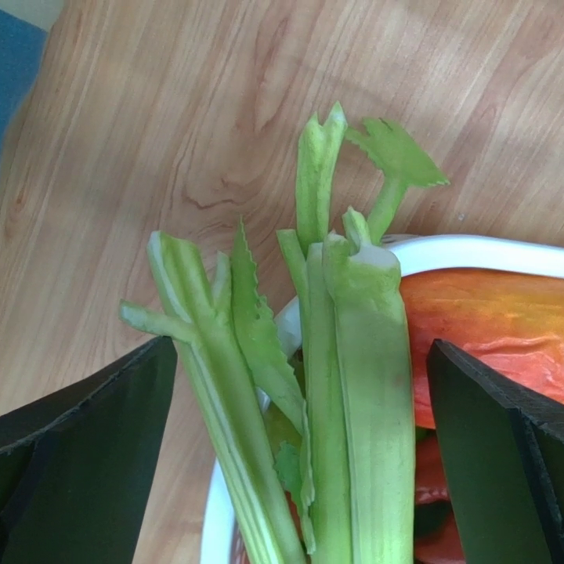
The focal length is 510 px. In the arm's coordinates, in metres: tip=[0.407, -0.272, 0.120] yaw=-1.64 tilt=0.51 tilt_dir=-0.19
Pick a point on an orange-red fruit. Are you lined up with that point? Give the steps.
Orange-red fruit: at (526, 329)
Spot straight below the gripper: (301, 351)
Offset right in the image: about 0.069 m
Offset up in the image: about 0.004 m
Image right, in the arm's axes = (cos(yaw), sin(yaw)) = (cos(-1.64), sin(-1.64)) = (-0.069, -0.998)
Image up, in the arm's axes = (-sin(yaw), cos(yaw)) = (0.998, -0.069)
Move = offset right * image right + offset up * image up = 0.069 * (-0.069, -0.998) + 0.004 * (0.998, -0.069) = (-0.001, -0.069) m
Goal = tip + move = (0.407, -0.272) + (-0.001, -0.069) = (0.406, -0.341) m
Length of the move = sqrt((-0.001)^2 + (-0.069)^2) = 0.069 m
Lined up (within 0.02 m)? 0.069 >= 0.02, so no
